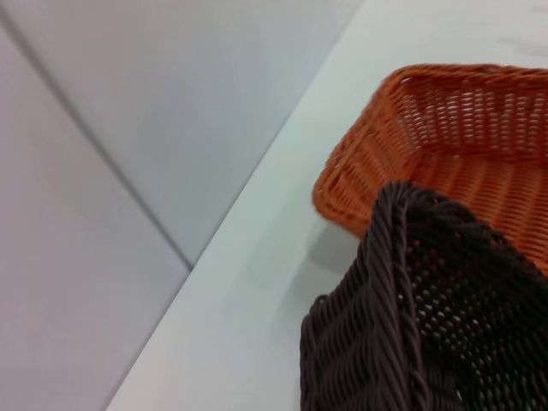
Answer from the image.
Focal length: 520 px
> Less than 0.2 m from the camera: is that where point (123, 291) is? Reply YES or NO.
NO
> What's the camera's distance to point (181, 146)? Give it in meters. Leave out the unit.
0.511
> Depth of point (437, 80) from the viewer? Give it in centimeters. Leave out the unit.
50.8
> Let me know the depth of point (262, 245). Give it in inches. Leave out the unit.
22.3
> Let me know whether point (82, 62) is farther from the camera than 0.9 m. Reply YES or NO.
NO
